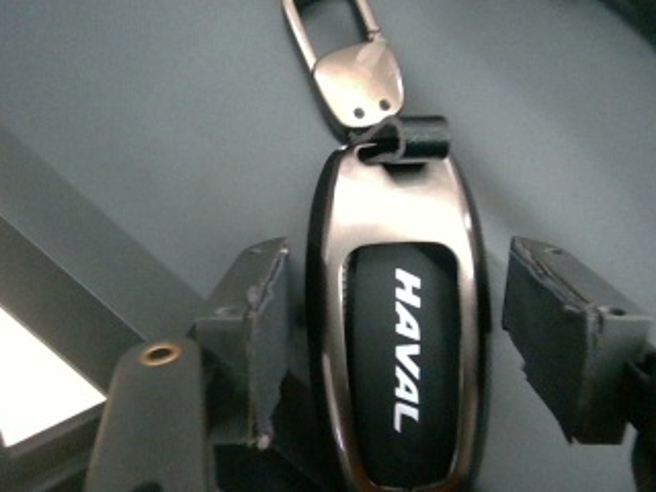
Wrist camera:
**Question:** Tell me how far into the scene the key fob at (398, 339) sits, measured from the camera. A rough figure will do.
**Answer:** Approximately 85 mm.

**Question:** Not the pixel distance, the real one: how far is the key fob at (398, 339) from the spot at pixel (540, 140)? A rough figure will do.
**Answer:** 70 mm or so.

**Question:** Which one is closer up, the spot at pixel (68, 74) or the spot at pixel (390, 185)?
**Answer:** That would be the spot at pixel (390, 185).

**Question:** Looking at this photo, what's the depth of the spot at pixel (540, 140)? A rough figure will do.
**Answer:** About 115 mm from the camera.

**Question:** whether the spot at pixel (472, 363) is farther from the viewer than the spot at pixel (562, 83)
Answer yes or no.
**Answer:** no

